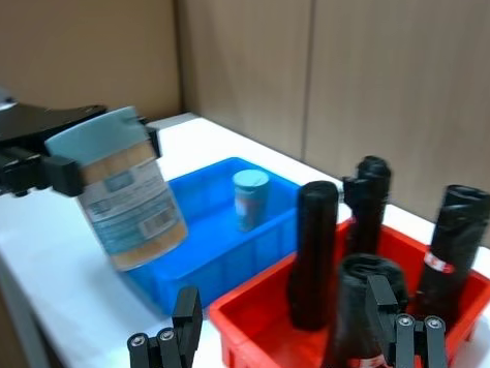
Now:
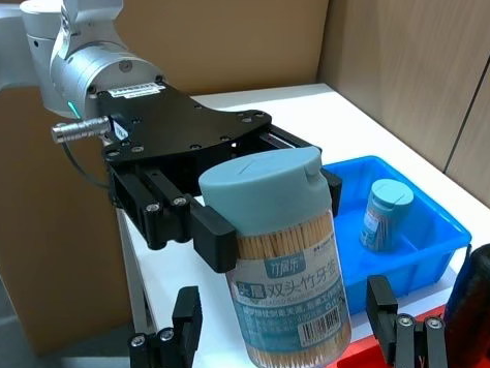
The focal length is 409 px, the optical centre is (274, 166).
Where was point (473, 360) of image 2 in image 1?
[326, 276]
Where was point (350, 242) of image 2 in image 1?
[229, 232]
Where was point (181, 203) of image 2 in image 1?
[33, 158]
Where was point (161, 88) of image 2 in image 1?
[12, 105]
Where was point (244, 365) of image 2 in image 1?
hidden
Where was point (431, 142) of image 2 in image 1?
[287, 140]
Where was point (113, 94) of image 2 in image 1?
out of view
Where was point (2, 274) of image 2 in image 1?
out of view
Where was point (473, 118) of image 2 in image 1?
[311, 112]
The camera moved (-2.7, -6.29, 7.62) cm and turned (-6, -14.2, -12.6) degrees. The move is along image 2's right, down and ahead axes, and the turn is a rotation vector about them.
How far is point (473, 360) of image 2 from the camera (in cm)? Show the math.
In image 1: (326, 276)
Lens distortion: small
Corrected for the turn = (326, 276) rotated by (6, 14.2, 12.6) degrees = (409, 256)
Shift in y = 256 - 360 = -104 px
Pixels from centre = 256 - 166 = 90 px
Depth = (focal length · move down - pixels from centre · move ahead) / shift = (409 · (-6.29) - 90 · 7.62) / (-104) = (-2572.61 - 685.8) / (-104) = -3258.41 / (-104) = 31.3 cm
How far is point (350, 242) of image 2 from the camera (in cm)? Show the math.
In image 1: (229, 232)
Lens distortion: small
Corrected for the turn = (229, 232) rotated by (6, 14.2, 12.6) degrees = (322, 189)
Shift in y = 189 - 242 = -53 px
Pixels from centre = 189 - 166 = 23 px
Depth = (focal length · move down - pixels from centre · move ahead) / shift = (409 · (-6.29) - 23 · 7.62) / (-53) = (-2572.61 - 175.26) / (-53) = -2747.87 / (-53) = 51.8 cm
